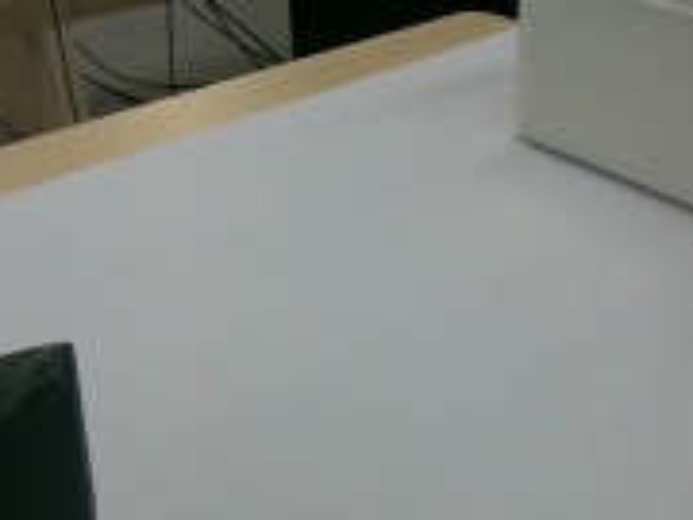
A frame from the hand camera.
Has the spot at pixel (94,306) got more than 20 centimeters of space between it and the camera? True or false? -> True
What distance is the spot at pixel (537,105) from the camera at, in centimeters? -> Maybe 43.7 centimeters.
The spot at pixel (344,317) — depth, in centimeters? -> Somewhere near 32.9 centimeters.
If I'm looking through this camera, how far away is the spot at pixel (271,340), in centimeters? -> About 31.6 centimeters from the camera.
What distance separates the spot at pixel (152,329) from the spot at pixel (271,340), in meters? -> Roughly 0.046 meters in a straight line.
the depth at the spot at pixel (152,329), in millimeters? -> It's 323 millimeters away.
